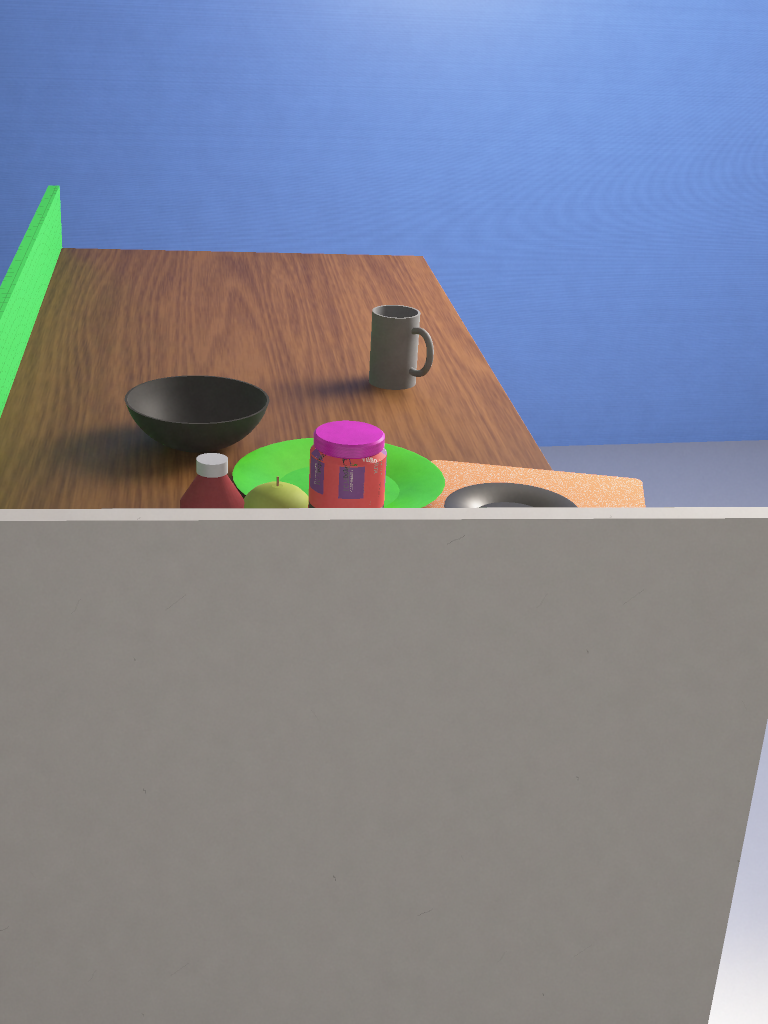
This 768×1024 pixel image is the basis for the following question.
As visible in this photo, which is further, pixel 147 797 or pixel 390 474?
pixel 390 474

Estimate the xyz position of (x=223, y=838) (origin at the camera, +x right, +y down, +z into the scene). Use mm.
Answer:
(-125, 255, 1080)

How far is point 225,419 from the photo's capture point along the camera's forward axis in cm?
177.9

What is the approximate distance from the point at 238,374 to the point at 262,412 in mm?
305

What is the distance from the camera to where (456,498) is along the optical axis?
62.13 inches

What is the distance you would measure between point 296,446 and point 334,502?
1.103ft

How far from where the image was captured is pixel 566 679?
105.8 cm

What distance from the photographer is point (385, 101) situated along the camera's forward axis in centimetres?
370.7

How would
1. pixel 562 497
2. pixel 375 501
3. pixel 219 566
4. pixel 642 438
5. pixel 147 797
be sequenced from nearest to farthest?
pixel 219 566
pixel 147 797
pixel 375 501
pixel 562 497
pixel 642 438

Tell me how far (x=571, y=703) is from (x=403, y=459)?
653 millimetres

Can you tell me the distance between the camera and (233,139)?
12.028 feet

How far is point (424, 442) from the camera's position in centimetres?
177.6

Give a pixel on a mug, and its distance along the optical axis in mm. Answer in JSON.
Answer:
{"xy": [397, 347], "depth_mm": 1931}

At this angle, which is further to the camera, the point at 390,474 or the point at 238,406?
the point at 238,406

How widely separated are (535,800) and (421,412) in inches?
33.88

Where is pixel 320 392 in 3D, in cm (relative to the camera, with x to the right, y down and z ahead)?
(-8.9, -16.7, 193.0)

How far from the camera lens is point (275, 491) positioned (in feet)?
4.67

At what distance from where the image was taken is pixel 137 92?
3.57m
